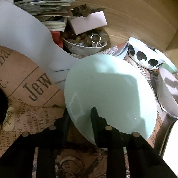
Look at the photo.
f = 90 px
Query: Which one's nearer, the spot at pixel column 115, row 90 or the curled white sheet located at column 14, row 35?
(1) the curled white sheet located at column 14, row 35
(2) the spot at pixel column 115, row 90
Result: 1
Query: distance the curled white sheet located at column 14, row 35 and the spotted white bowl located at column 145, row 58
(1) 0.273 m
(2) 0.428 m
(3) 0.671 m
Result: 1
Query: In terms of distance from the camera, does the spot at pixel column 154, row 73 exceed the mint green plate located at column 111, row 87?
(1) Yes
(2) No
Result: 1
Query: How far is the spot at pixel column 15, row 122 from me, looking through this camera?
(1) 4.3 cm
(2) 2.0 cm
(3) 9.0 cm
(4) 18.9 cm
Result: 3
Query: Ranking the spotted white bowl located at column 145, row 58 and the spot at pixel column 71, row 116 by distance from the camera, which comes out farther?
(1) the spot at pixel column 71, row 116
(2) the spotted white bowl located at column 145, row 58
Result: 2
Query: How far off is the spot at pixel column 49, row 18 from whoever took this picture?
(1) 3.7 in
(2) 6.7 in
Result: 1
